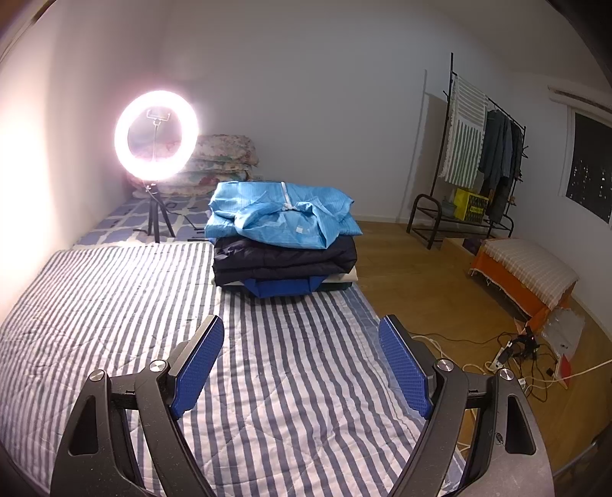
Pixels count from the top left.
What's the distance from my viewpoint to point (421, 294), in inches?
about 46.7 inches
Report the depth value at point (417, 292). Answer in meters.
about 1.195 meters
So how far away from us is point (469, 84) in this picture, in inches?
about 49.5 inches
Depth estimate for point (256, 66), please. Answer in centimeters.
about 133.7 centimeters
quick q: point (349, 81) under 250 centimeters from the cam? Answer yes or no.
yes
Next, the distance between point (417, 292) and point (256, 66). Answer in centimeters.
about 185.5 centimeters
